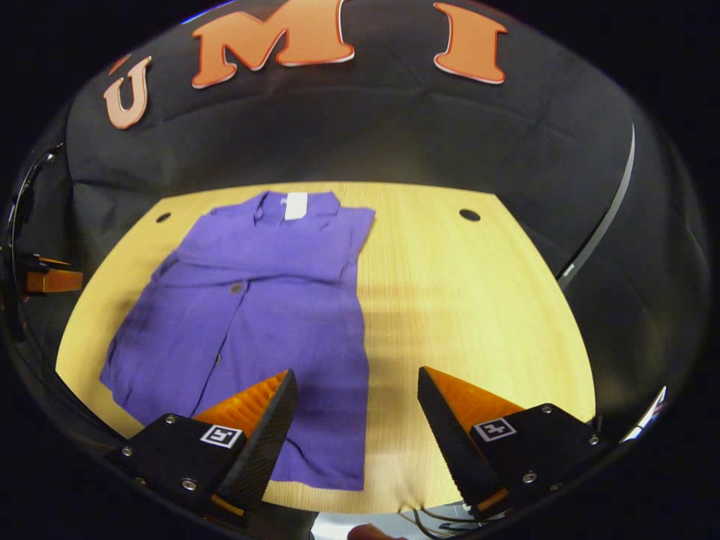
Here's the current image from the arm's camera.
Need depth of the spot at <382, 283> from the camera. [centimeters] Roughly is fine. 36 cm.
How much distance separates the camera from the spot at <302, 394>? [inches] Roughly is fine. 9 in.
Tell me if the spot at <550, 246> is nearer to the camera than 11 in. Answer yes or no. No.
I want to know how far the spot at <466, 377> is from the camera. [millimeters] 253 mm.
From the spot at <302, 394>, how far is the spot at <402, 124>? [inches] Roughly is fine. 23 in.
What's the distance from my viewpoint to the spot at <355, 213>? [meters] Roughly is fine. 0.49 m.
